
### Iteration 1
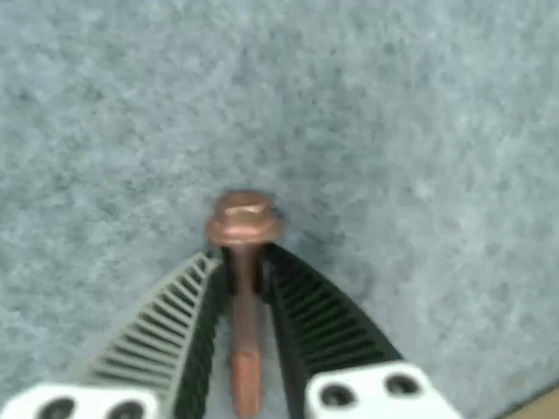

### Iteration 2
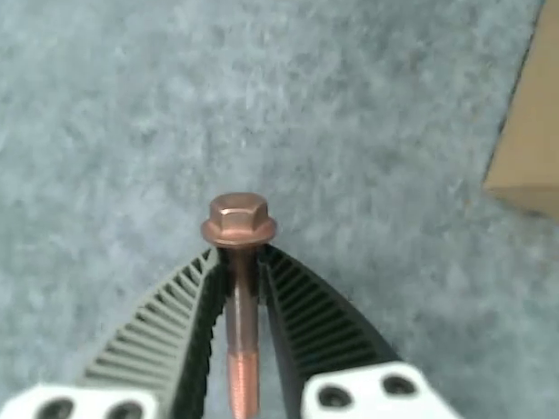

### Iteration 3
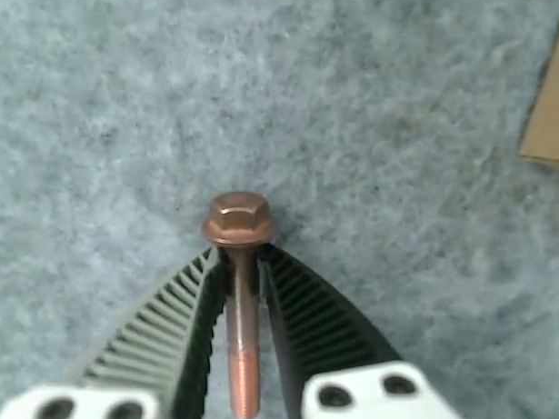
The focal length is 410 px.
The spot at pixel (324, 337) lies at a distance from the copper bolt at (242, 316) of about 4 cm.
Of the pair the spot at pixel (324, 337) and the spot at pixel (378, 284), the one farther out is the spot at pixel (378, 284).
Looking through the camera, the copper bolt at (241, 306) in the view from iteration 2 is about 12 cm away.
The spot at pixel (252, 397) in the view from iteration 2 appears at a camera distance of 13 cm.
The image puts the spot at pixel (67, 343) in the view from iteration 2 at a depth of 14 cm.
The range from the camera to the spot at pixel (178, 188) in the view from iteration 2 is 14 cm.
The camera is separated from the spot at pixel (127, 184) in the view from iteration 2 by 14 cm.
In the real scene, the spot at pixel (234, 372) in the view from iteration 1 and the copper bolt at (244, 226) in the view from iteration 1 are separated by 5 cm, point to point.
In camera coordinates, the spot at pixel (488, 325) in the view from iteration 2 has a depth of 15 cm.
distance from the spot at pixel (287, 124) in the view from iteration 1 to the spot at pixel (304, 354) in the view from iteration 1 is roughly 6 cm
